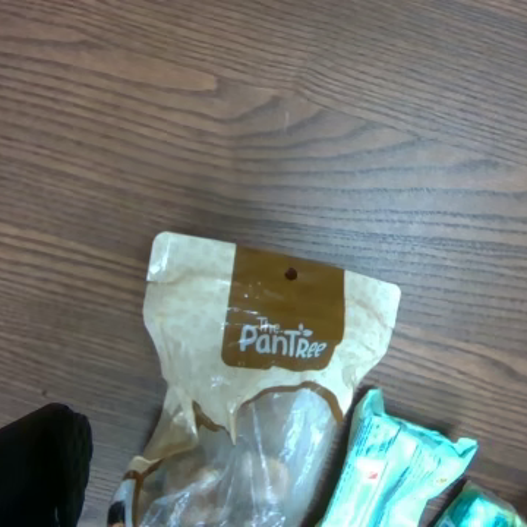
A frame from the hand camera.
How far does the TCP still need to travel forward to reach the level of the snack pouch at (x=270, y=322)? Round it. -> Moving straight along its axis, the tool tip reaches the level of the snack pouch at (x=270, y=322) after 14 cm.
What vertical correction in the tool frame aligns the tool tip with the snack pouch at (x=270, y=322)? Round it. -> The up/down offset of the snack pouch at (x=270, y=322) from the tool axis, in the gripper frame, is 7 cm down.
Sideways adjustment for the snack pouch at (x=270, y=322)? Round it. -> Seen from the wrist camera, the snack pouch at (x=270, y=322) is offset from the fingertips by 2 cm left.
